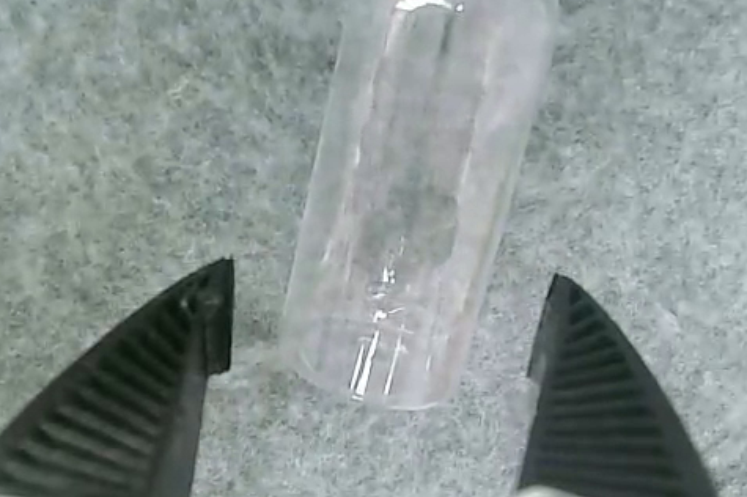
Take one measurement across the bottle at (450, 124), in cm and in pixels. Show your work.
True span ≈ 5.1 cm
Edge pixels: (330, 93), (525, 144)
Apparent span = √((525 − 330)² + (144 − 93)²) = 202 px
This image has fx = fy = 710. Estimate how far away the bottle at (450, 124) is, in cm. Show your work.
Depth = focal length × true span / apparent span = 710 × 5.1 / 202 = 17.9 cm
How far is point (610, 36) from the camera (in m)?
0.17
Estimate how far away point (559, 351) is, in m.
0.11
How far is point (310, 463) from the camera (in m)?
0.19
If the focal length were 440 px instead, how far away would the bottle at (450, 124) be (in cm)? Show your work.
Depth = focal length × true span / apparent span = 440 × 5.1 / 202 = 11.1 cm
